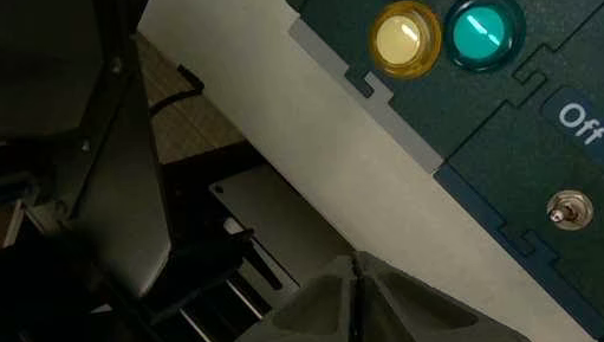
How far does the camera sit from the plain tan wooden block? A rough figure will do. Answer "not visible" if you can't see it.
not visible
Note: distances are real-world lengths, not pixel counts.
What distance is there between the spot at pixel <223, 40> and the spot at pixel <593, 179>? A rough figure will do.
28 cm
